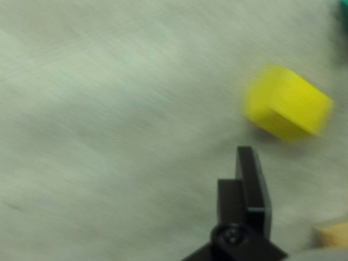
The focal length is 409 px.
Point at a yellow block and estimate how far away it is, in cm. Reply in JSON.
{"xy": [288, 104], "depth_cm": 25.0}
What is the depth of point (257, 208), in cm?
11.1
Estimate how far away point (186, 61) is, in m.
0.26
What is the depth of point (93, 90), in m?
0.26
